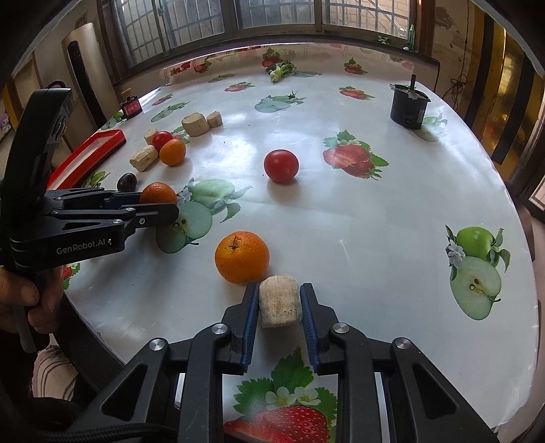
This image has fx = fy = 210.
[INFO] distance from the spot at pixel x=226, y=359 to the pale cylindrical block at pixel x=280, y=301: 5 cm
[INFO] measured depth of the pale cylindrical block at pixel x=280, y=301: 11 cm
[INFO] the spot at pixel x=195, y=132 z distance from camera: 26 cm
